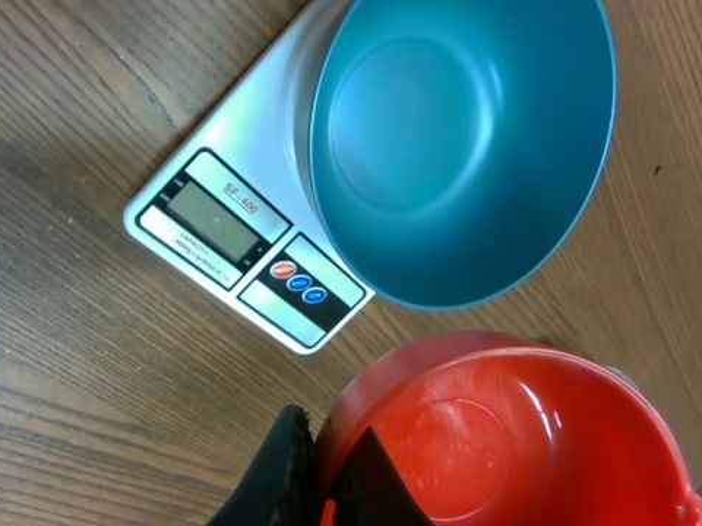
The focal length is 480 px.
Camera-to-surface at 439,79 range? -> Around 268 millimeters
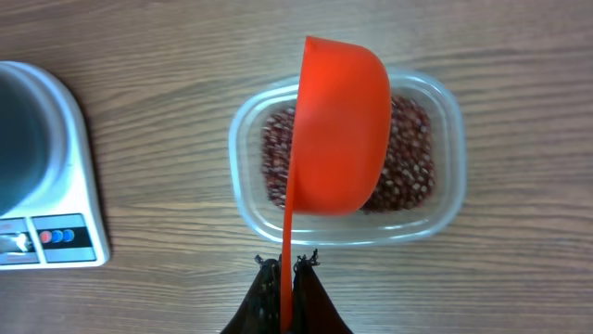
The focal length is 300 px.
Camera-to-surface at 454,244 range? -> Around 267 millimeters
